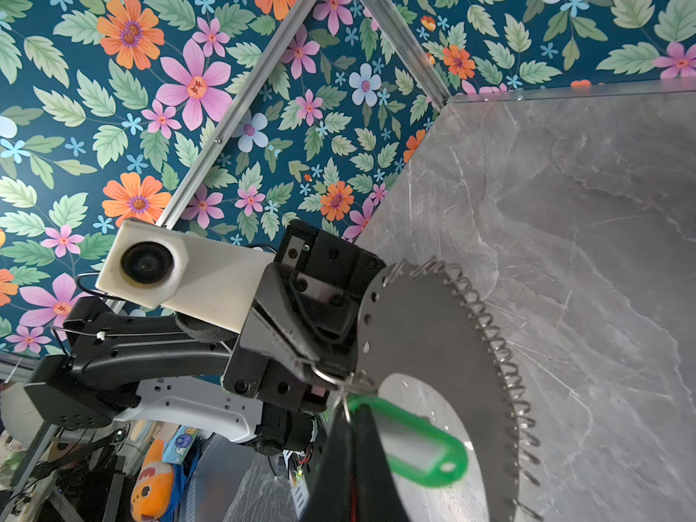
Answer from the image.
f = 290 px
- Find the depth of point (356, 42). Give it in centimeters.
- 67.1 centimeters from the camera.
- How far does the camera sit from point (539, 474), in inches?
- Estimated at 12.8 inches.
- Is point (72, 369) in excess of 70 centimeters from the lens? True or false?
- false
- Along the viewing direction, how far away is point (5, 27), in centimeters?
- It's 45.8 centimeters away.
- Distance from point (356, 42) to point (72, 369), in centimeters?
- ~74.8 centimeters
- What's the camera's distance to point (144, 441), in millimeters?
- That's 956 millimeters.
